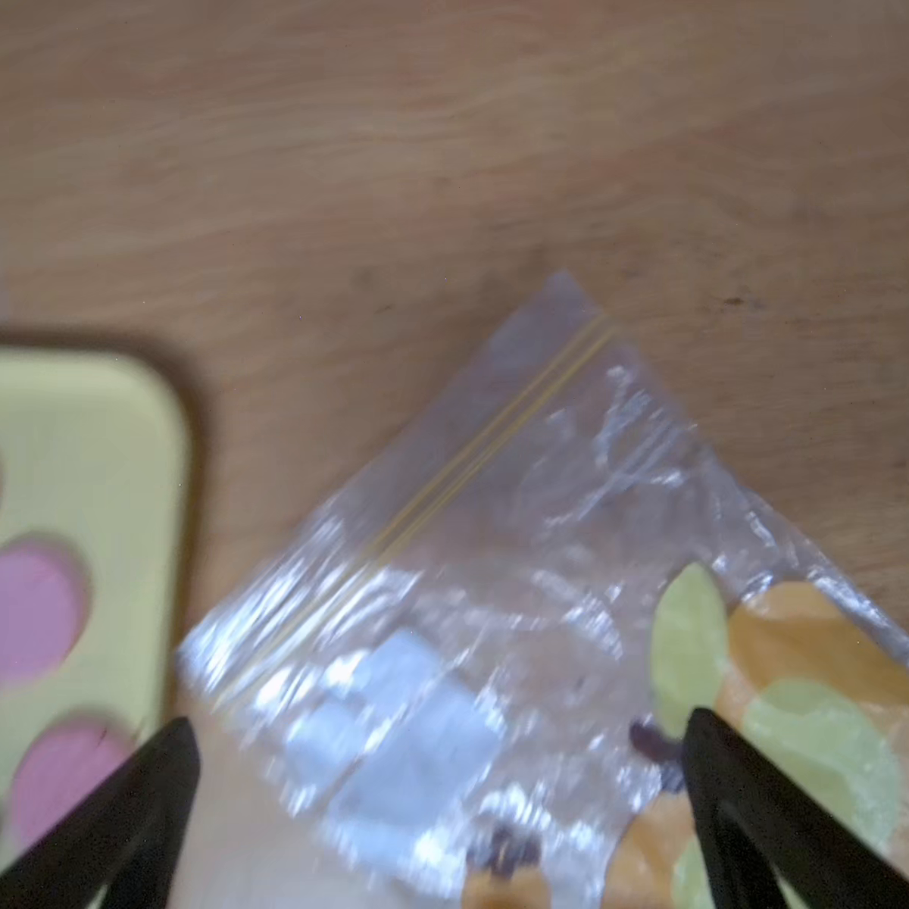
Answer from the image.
Input: so is the apple-print bag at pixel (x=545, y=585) left of the tool tip or what
Yes or no?
Output: no
Input: what correction lines the end effector up with the scratched yellow tray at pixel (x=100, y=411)? horizontal and vertical
In mm, please. Digits only. Positive means left and down.
Output: +121, -17
Input: if the hand moves 150 mm straight ahead, does it still fall short of the scratched yellow tray
Yes or no?
Output: no
